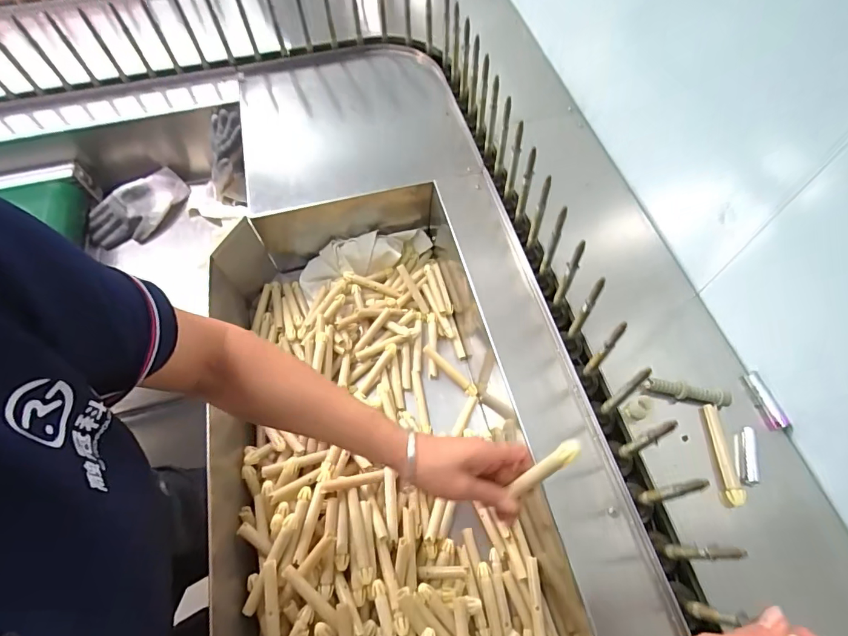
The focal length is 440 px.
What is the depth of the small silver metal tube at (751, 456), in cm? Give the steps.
Opposite edges: (748, 426), (752, 486)
Real size: about 6.9 cm
Size in the image = sqrt((752 - 748)^2 + (486 - 426)^2) = 60 px
Distance = focal length * real size / size in the image = 440 * 6.9 / 60 = 50.6 cm
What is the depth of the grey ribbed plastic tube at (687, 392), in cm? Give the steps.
Opposite edges: (643, 383), (731, 403)
Real size: about 11.3 cm
Size in the image = sqrt((731 - 643)^2 + (403 - 383)^2) = 90 px
Distance = focal length * real size / size in the image = 440 * 11.3 / 90 = 55.2 cm
